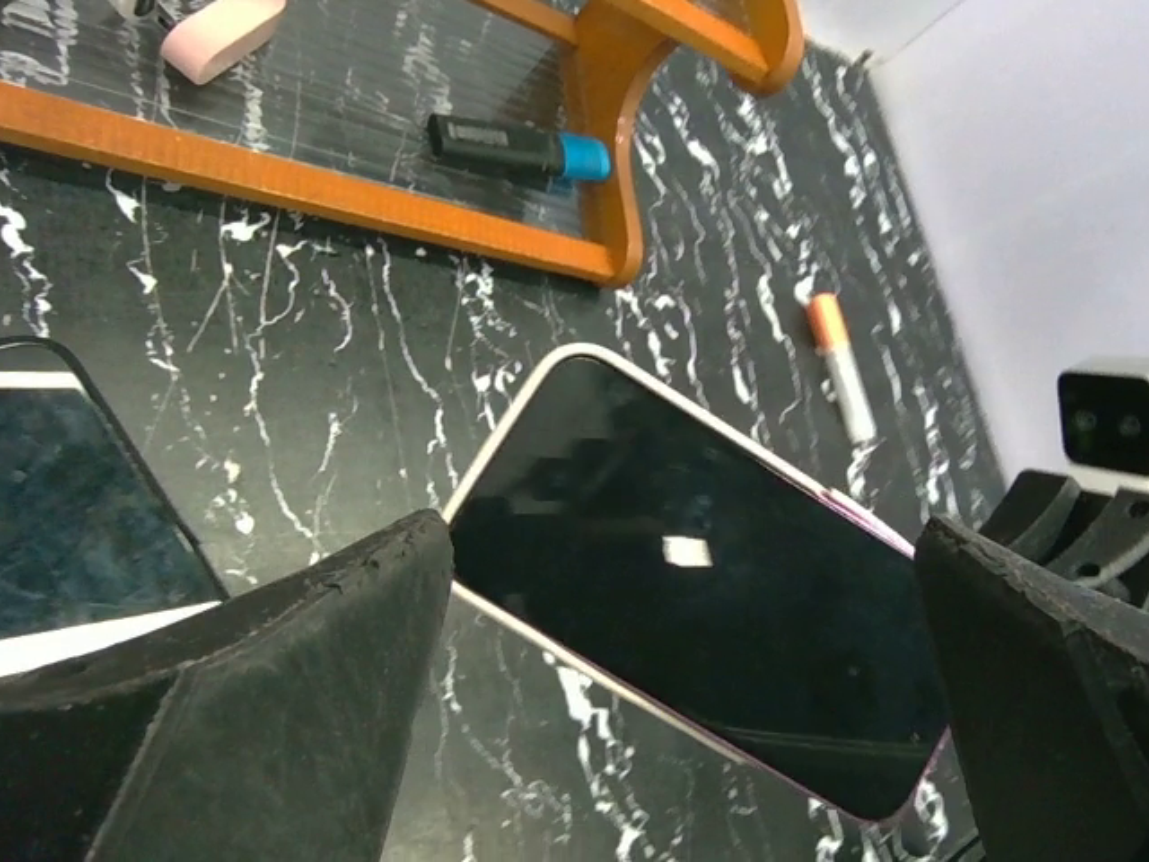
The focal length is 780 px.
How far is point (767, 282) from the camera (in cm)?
59.0
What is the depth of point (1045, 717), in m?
0.10
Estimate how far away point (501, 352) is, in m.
0.41
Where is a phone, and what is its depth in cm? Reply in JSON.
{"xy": [666, 557], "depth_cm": 19.8}
